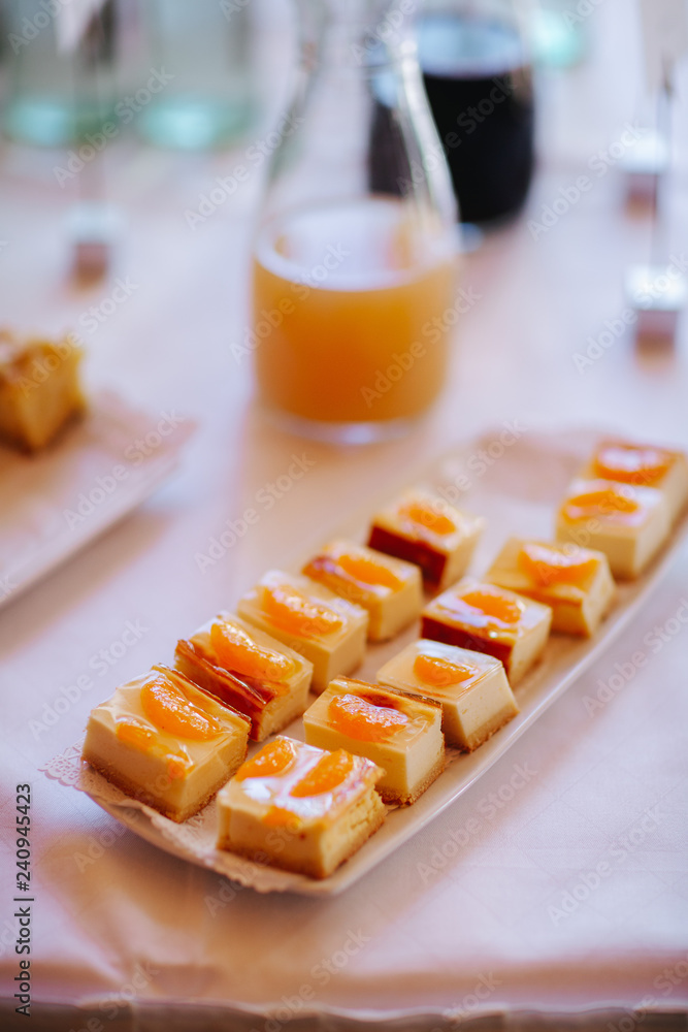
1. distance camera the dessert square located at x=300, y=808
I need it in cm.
I'd estimate 45.8 centimetres.
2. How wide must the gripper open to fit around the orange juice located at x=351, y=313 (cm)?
That'd be about 7.9 centimetres.
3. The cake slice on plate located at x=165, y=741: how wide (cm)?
Close to 4.3 centimetres.
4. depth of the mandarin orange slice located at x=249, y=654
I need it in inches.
19.9 inches or so.
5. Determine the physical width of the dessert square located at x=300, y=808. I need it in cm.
About 4.2 centimetres, judging by the image.
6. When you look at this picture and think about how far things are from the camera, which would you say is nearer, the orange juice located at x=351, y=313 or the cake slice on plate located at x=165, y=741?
The nearer one is the cake slice on plate.
